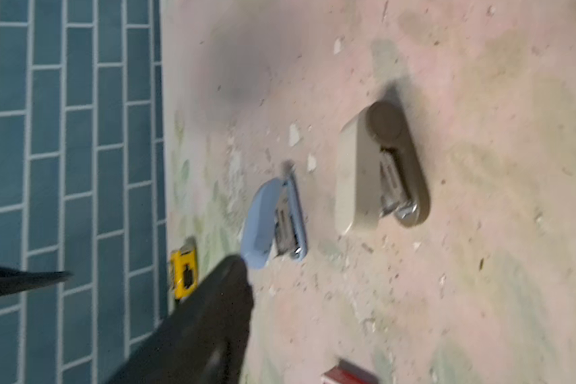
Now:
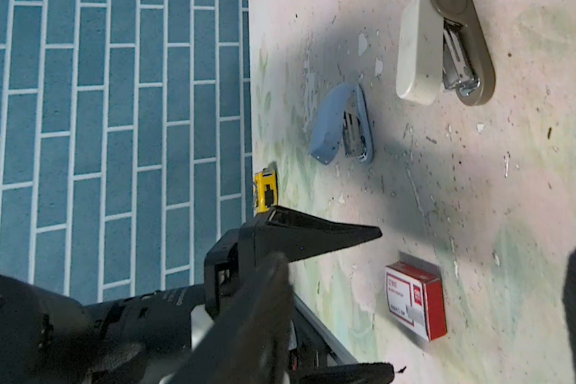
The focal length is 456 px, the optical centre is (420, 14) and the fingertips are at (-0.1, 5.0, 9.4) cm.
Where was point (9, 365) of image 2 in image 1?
out of view
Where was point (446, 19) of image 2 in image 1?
[382, 145]
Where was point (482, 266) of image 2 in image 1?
[419, 381]
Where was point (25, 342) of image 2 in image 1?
out of view
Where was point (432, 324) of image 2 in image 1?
out of view
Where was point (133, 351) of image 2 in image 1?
out of view
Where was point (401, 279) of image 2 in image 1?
out of view
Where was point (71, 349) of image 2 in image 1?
out of view
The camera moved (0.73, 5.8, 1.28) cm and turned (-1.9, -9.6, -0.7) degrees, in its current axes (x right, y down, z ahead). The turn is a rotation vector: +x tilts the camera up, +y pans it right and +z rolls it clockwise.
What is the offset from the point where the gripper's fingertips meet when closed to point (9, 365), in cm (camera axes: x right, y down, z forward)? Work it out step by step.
In image 1: out of view, so can't triangulate
Estimated depth ≈ 16.7 cm
Right of the camera ≈ -15.2 cm
Down from the camera ≈ 12.0 cm
Offset = (right, down, depth) − fingertips = (-15.2, 12.0, 16.7) − (-0.1, 5.0, 9.4) = (-15.1, 7.0, 7.3) cm
Would closing now pinch that exact spot? no
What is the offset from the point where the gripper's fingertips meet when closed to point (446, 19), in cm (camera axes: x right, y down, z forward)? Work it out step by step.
In image 1: (382, 145)
Lens distortion: small, but non-square pixels can throw off triangulation
Estimated depth ≈ 24.6 cm
Right of the camera = (x − centre x) × depth ÷ focal length = (446 − 420) × 24.6 ÷ 456 = 1.4 cm
Down from the camera = (y − centre y) × depth ÷ focal length = (19 − 14) × 24.6 ÷ 456 = 0.3 cm
Offset = (right, down, depth) − fingertips = (1.4, 0.3, 24.6) − (-0.1, 5.0, 9.4) = (1.5, -4.7, 15.2) cm
Would closing now pinch that exact spot? no
